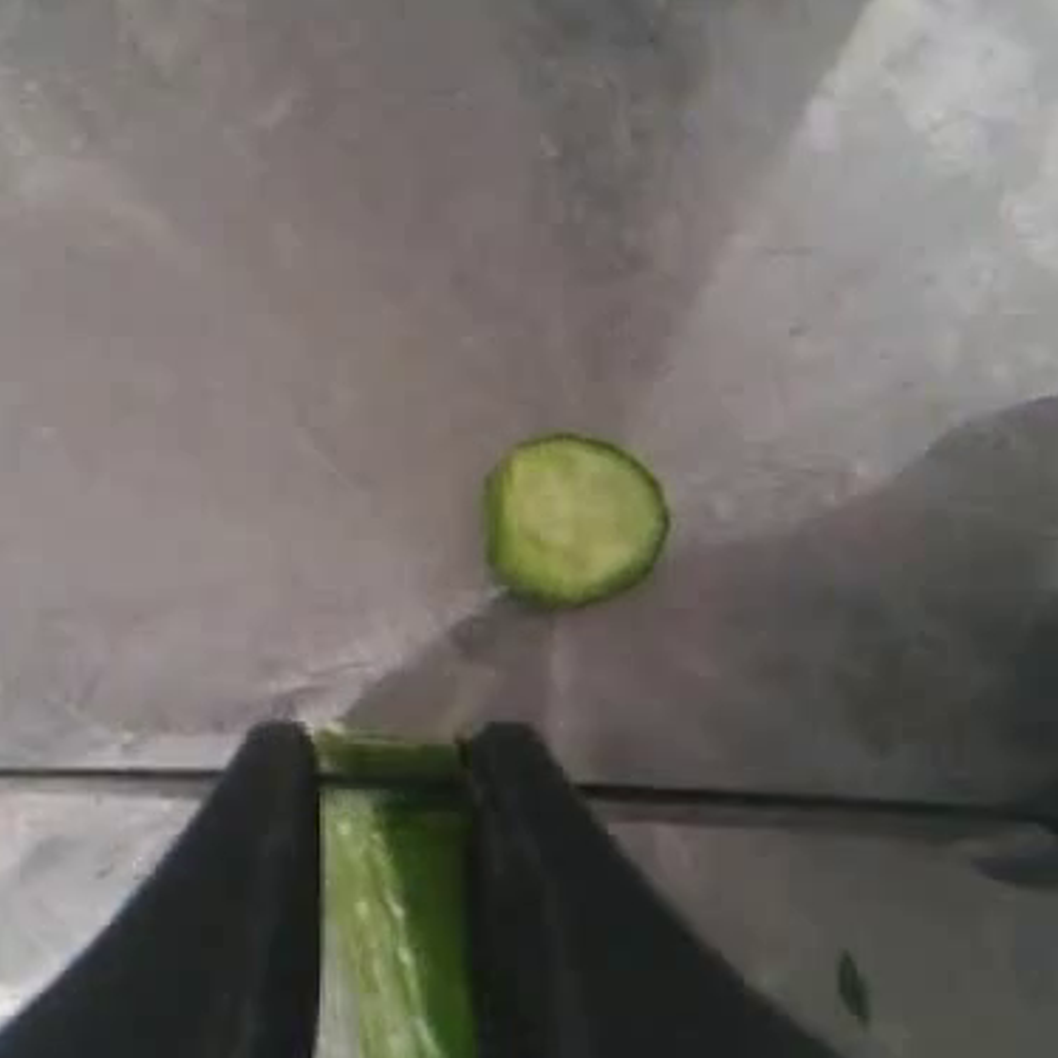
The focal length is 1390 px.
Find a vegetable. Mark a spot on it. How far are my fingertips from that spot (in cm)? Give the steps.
Where the fingertips would meet: at (397, 825), depth ≈ 12.0 cm
Vegetable: at (572, 510), depth ≈ 17.2 cm
Forward = object depth - fingertip depth = 17.2 - 12.0 = 5.2 cm
Right of the fingertips ≈ 2.2 cm
Down from the fingertips ≈ -2.5 cm
Distance = √(forward² + right² + down²) = √(5.2² + 2.2² + (-2.5)²) = 6.2 cm
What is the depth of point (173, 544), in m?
0.173
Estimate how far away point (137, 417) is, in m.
0.177
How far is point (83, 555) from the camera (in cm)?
17.2
